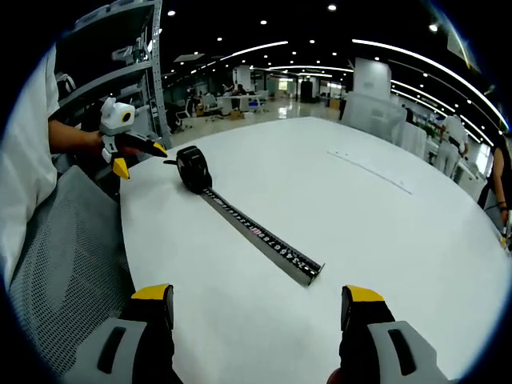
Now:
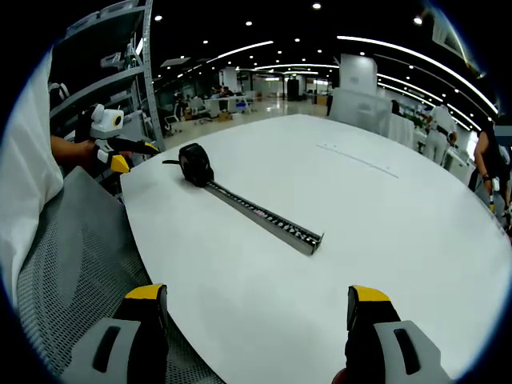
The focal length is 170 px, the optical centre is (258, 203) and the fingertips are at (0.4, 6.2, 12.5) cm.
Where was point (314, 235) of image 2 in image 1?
[314, 264]
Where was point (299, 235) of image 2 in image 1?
[297, 262]
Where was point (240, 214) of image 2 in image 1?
[234, 230]
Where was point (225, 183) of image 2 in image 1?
[222, 191]
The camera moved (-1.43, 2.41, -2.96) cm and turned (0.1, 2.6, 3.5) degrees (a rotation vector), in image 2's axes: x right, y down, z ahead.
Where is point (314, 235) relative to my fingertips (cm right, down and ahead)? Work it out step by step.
Match in image 1: (314, 264)
Lens distortion: too large to triangulate
Estimated depth ≈ 21.6 cm
Right of the camera ≈ 7.5 cm
Down from the camera ≈ 4.4 cm
From the fingertips = (right, down, depth) - fingertips = (7.5, 4.4, 21.6) - (0.4, 6.2, 12.5) = (7.1, -1.8, 9.1) cm
Would closing now pinch that exact spot? no
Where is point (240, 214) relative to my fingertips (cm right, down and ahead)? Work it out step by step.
Match in image 1: (234, 230)
Lens distortion: small
Without the rotation = (234, 230) rotated by (-0.1, -2.6, -3.5) degrees = (228, 232)
Disparity in y = 232 - 214 = 18 px
Pixels from centre = 232 - 203 = 29 px
Depth = (focal length × move down - pixels from centre × move ahead) / disparity = (170 × 2.41 - 29 × (-2.96)) / 18 = (409.7 - (-85.84)) / 18 = 495.54 / 18 = 27.5 cm
Right of the camera = (x - centre x) × depth / focal length = (240 - 258) × 27.5 / 170 = -2.9 cm
Down from the camera = (y - centre y) × depth / focal length = (214 - 203) × 27.5 / 170 = 1.8 cm
From the fingertips = (right, down, depth) - fingertips = (-2.9, 1.8, 27.5) - (0.4, 6.2, 12.5) = (-3.3, -4.4, 15.0) cm
Would closing now pinch that exact spot? no
